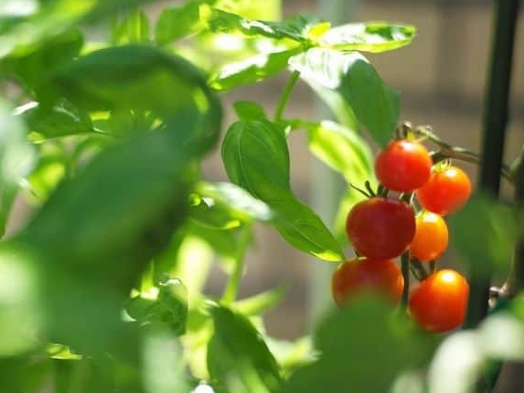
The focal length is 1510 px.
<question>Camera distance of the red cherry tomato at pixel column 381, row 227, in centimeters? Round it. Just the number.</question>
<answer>54</answer>
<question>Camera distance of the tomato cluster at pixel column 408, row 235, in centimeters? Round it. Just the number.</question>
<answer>55</answer>
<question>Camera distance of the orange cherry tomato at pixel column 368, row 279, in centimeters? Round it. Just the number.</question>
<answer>55</answer>
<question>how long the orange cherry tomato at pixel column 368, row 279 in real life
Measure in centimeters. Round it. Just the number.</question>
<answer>3</answer>
